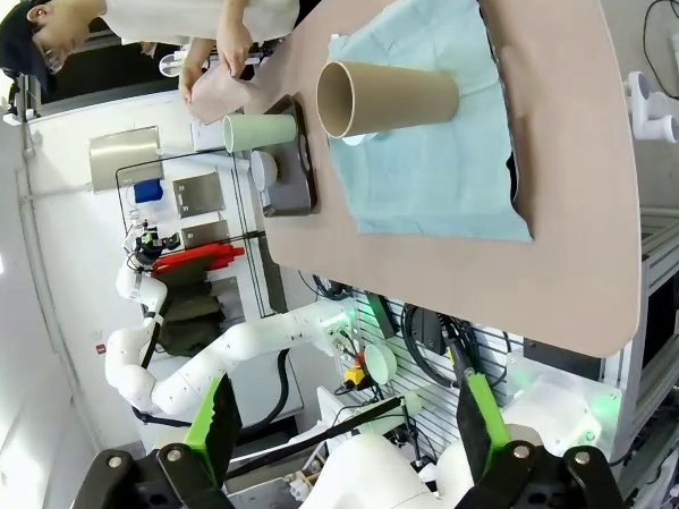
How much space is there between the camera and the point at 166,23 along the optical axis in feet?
2.70

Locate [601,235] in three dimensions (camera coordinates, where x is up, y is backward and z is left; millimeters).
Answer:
(21, -351, -259)

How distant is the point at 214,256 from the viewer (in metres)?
4.24

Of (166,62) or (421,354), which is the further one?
(166,62)

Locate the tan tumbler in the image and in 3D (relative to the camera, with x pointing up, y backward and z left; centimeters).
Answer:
(388, 100), at (16.5, -41.7, -5.2)

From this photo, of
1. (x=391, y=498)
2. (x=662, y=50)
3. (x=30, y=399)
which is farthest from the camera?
(x=30, y=399)

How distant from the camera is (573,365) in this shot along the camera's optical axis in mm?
550

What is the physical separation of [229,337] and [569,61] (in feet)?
3.36

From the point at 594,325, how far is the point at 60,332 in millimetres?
4835

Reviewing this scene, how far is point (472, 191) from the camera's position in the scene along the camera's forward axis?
47.8 centimetres

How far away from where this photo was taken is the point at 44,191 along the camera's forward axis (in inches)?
142.78

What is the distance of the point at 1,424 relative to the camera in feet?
6.40

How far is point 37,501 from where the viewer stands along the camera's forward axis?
1.96 m

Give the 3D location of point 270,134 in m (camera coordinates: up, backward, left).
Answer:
(0.276, -0.909, 0.158)

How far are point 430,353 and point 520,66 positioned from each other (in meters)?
0.69

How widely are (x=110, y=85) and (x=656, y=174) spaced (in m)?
4.77

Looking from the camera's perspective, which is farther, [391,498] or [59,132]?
[59,132]

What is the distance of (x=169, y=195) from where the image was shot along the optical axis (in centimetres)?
422.4
